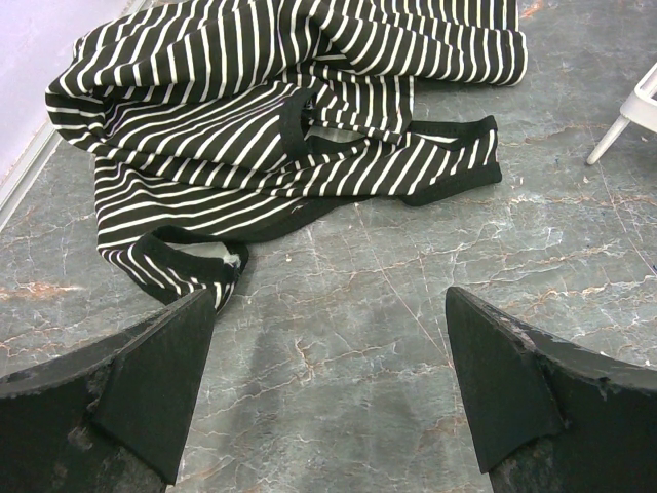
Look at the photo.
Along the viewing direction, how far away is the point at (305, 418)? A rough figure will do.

approximately 0.19m

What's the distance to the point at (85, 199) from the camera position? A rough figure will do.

approximately 0.25m

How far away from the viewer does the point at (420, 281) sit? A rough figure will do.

approximately 0.22m

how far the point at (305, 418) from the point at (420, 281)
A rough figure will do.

approximately 0.09m

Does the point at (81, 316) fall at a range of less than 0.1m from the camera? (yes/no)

no

